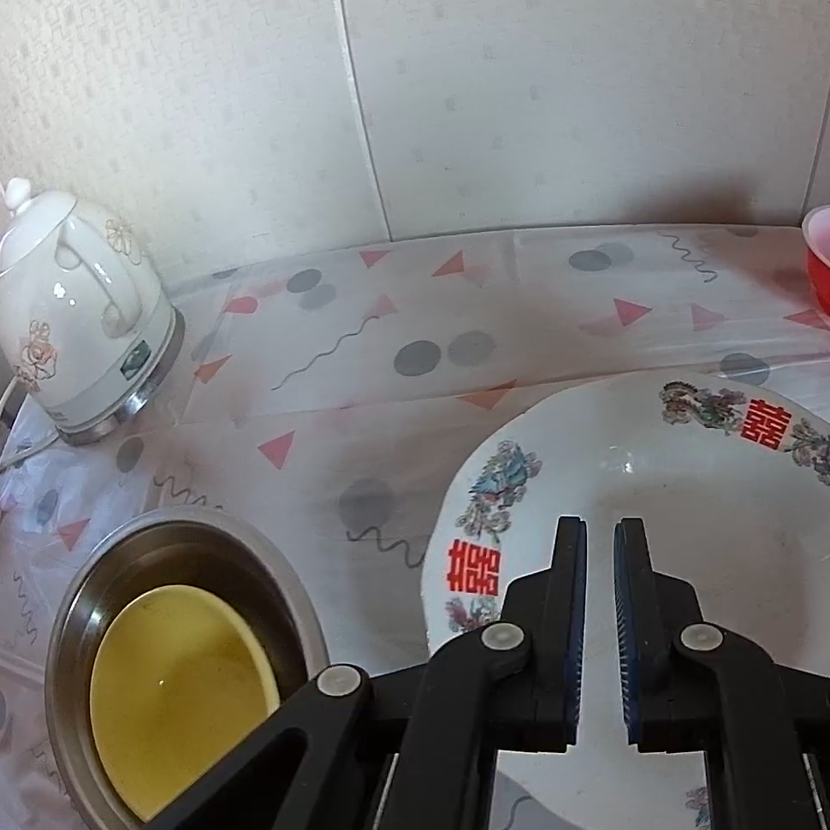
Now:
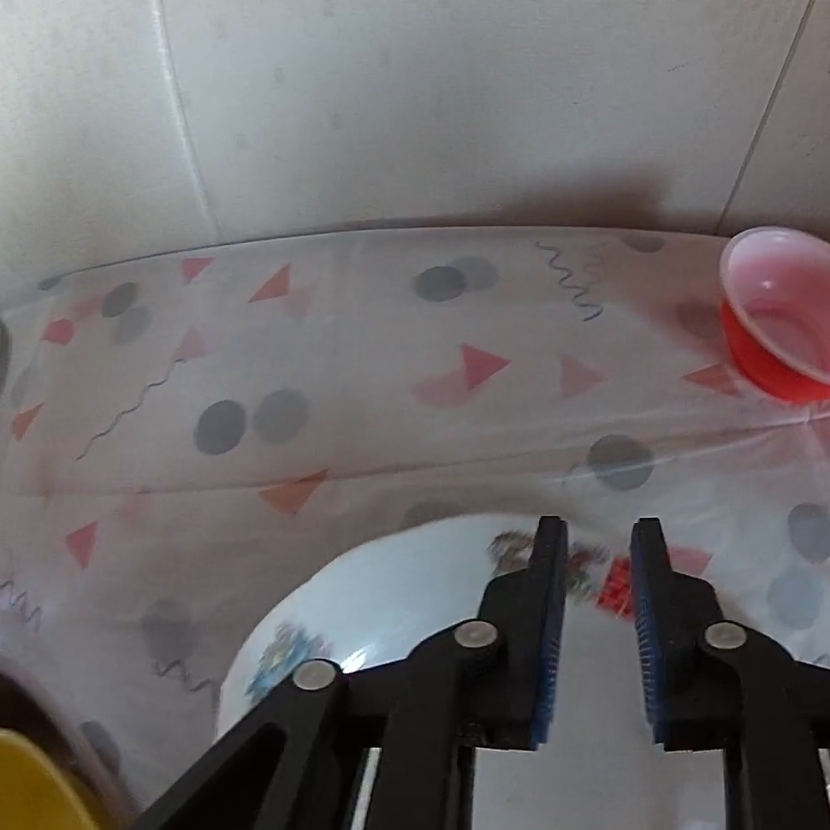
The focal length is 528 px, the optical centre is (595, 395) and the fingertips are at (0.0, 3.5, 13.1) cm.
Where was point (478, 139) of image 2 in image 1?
[608, 156]
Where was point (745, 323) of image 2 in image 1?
[828, 264]
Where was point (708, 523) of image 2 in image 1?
[816, 409]
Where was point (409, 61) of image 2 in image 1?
[552, 95]
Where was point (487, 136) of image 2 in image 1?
[614, 153]
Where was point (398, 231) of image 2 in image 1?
[547, 229]
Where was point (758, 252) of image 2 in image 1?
out of view
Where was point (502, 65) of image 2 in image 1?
[622, 97]
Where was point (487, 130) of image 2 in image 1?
[614, 148]
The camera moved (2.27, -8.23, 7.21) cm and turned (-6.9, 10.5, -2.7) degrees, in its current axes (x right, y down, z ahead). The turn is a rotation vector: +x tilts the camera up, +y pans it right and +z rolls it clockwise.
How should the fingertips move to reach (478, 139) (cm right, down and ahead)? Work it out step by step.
Same point in image 1: (608, 156)
Lens distortion: large, but it has little effect on this depth
Corrected for the turn = (608, 156) rotated by (6.9, -10.5, 2.7) degrees = (522, 70)
Shift in y = 70 − 139 = -69 px
Pixels from centre = 70 − 395 = -325 px
Depth = (focal length × move down − pixels from centre × move ahead) / shift = (528 × (-8.23) − (-325) × 7.21) / (-69) = (-4345.44 − (-2343.25)) / (-69) = -2002.19 / (-69) = 29.0 cm
Right of the camera ≈ -7.2 cm
Down from the camera ≈ -15.6 cm
Offset = (right, down, depth) − fingertips = (-7.2, -15.6, 29.0) − (0.0, 3.5, 13.1) = (-7.2, -19.1, 15.9) cm
Is that point where the fingertips would close? no
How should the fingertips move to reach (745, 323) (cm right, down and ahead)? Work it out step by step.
Same point in image 1: (828, 264)
Lens distortion: too large to triangulate
Estimated depth ≈ 24.7 cm
Right of the camera ≈ 7.3 cm
Down from the camera ≈ -3.5 cm
Offset = (right, down, depth) − fingertips = (7.3, -3.5, 24.7) − (0.0, 3.5, 13.1) = (7.3, -7.0, 11.6) cm
Is that point where the fingertips would close? no
